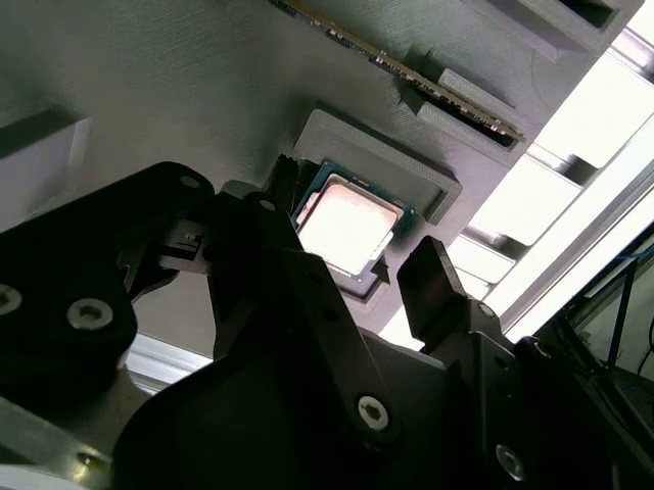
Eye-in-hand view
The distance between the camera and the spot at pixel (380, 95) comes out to 14 cm.
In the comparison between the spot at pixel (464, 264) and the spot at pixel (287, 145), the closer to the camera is the spot at pixel (287, 145).
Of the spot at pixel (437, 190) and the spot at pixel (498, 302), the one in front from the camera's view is the spot at pixel (437, 190).
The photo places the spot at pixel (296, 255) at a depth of 10 cm.
